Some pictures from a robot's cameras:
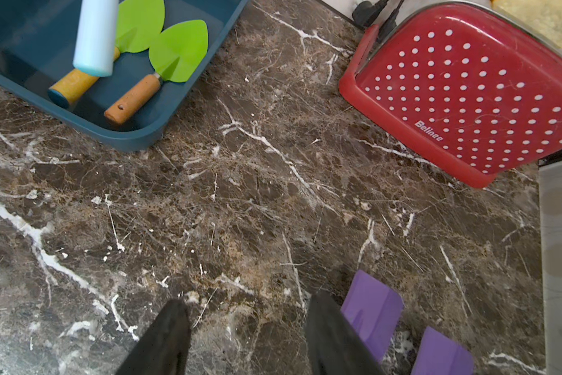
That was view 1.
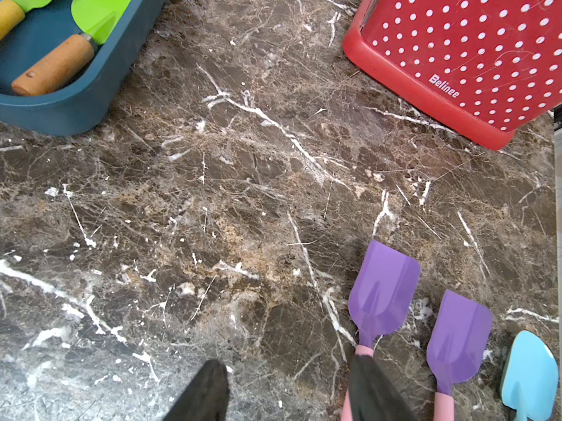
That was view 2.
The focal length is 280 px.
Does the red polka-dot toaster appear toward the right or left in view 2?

right

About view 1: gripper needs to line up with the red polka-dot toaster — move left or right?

right

